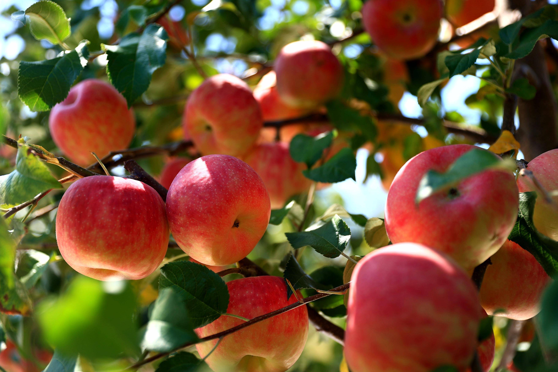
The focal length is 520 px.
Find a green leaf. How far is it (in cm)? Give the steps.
Location: (92, 320)
Endpoints: (38, 319), (134, 321)
Apparent size = sqrt((134 - 38)^2 + (321 - 319)^2) = 96 px
True size ≈ 4.7 cm
Depth = focal length * true size / apparent size = 520 * 4.7 / 96 = 25.5 cm
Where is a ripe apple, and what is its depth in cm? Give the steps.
Location: (452, 209)
Endpoints: (388, 196), (515, 220)
Apparent size = sqrt((515 - 388)^2 + (220 - 196)^2) = 129 px
True size ≈ 8.2 cm
Depth = focal length * true size / apparent size = 520 * 8.2 / 129 = 33.1 cm
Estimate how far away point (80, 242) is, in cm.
37.3
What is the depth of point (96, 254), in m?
0.38
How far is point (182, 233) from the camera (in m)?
0.40
